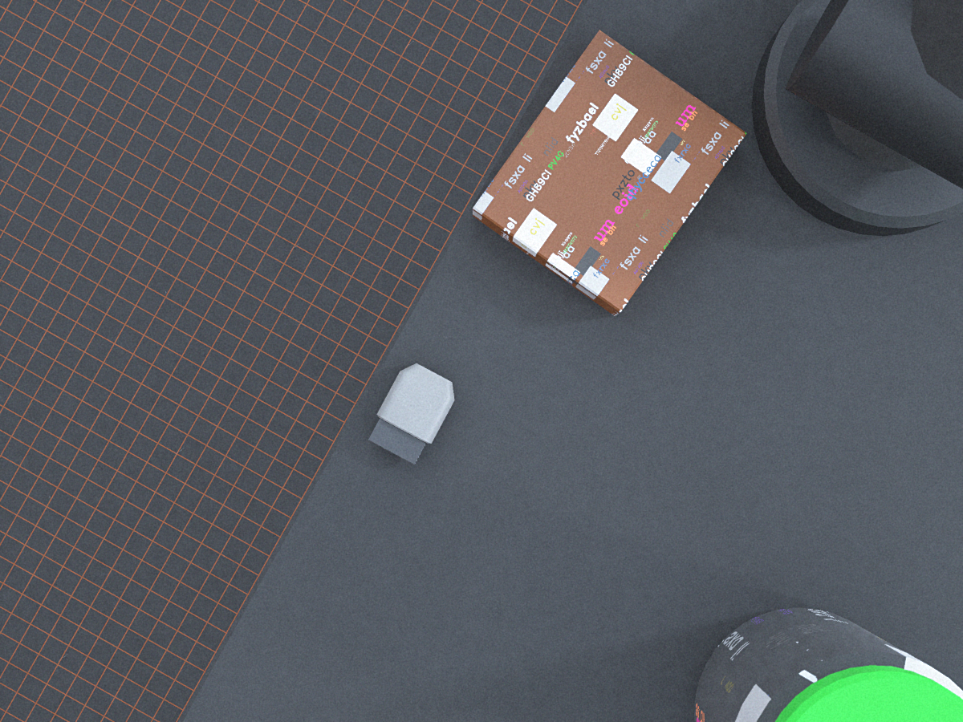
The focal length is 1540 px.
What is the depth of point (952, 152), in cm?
51.5
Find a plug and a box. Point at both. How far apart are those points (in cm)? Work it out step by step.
Plug: pixel (412, 412), depth ≈ 62.1 cm
Box: pixel (607, 173), depth ≈ 61.1 cm
Offset across the image ≈ 12.3 cm
Depth offset = 62.1 - 61.1 = 1.0 cm
Straight-line distance = √(offset across the image² + depth offset²) = √(12.3² + 1.0²) = 12.3 cm
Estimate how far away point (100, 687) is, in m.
1.395
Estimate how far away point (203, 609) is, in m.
1.397
